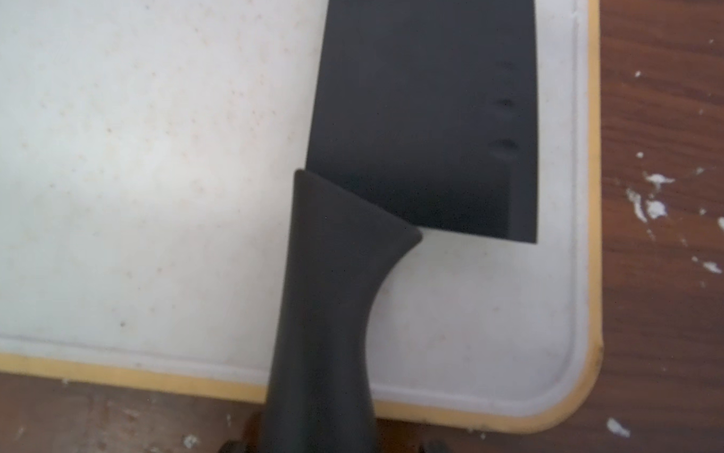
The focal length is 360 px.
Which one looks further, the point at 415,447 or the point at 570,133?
the point at 570,133

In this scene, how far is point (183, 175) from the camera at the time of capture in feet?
0.344

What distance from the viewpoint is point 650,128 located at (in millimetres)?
144

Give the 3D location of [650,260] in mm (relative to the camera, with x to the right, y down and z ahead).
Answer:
(95, 11, 133)

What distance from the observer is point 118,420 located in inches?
3.53

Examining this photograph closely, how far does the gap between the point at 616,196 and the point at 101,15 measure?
181 millimetres

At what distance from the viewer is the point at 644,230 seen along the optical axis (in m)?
0.135

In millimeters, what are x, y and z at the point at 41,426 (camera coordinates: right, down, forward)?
(-89, 51, 85)

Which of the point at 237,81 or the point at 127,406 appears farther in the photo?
the point at 237,81

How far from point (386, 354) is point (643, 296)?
0.290 feet

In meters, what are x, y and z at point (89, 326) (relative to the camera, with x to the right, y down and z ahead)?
(-0.077, 0.026, 0.091)

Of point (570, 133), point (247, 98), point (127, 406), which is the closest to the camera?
point (127, 406)

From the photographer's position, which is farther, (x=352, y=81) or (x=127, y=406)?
(x=352, y=81)

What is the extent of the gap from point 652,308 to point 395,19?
123 mm

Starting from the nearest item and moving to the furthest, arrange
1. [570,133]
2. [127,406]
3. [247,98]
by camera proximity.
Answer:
[127,406] → [247,98] → [570,133]

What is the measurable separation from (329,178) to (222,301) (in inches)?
1.87

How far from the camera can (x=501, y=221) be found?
0.120 m

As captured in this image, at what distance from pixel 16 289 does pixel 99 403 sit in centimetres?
3.9

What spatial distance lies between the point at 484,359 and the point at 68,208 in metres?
0.131

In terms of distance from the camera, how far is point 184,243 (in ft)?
0.330

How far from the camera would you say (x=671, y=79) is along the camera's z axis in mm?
151

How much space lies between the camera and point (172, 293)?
97 mm

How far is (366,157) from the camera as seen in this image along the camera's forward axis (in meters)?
0.115
